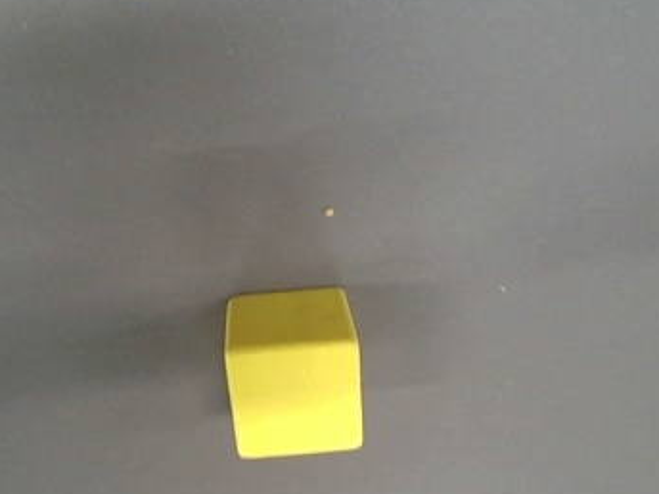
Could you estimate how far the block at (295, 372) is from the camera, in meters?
0.273 m
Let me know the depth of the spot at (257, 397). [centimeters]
27.6 cm
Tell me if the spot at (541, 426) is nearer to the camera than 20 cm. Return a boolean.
false
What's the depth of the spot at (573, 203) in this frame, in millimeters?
314 mm
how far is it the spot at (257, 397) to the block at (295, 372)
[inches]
0.7 in
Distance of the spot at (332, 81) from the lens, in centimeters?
28.7 cm
